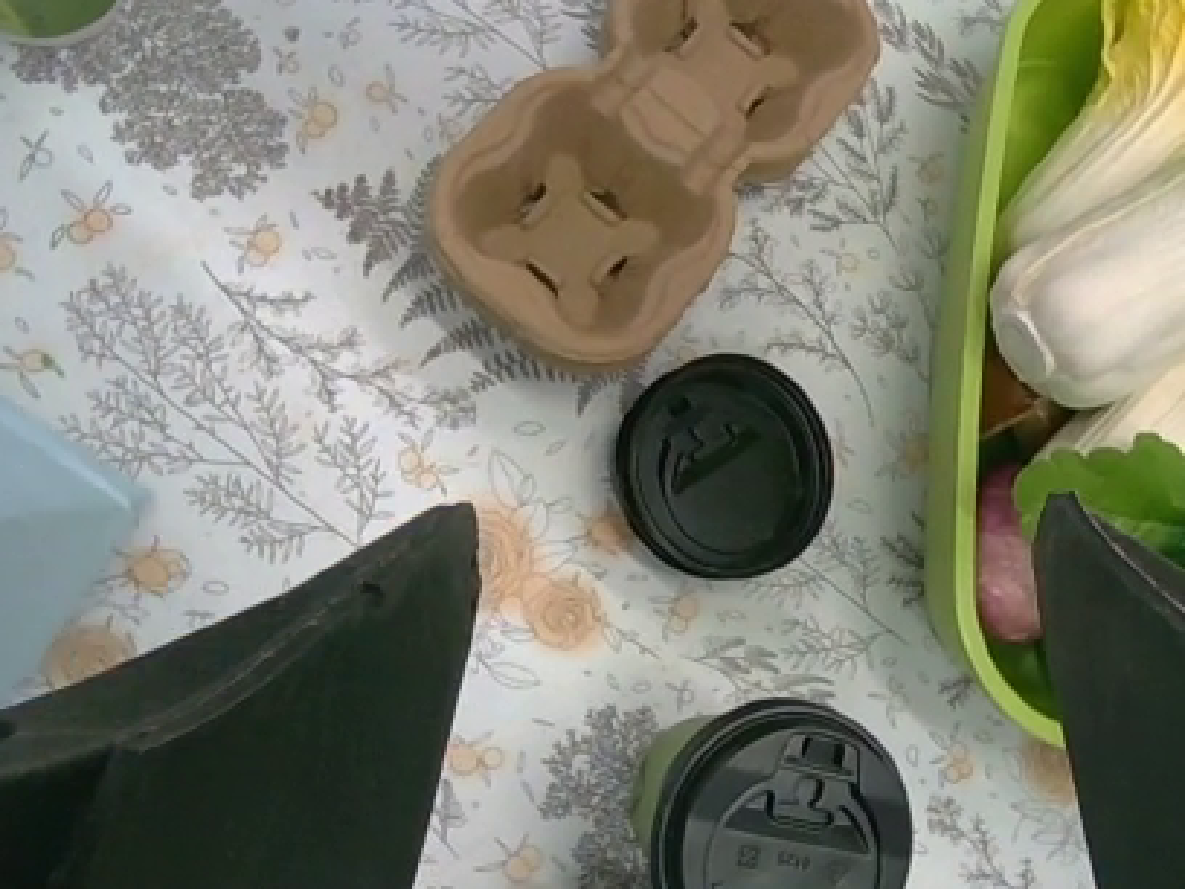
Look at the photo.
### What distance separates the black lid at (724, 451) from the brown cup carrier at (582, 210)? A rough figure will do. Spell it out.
Twelve centimetres.

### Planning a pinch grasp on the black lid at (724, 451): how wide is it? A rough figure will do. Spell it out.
Nine centimetres.

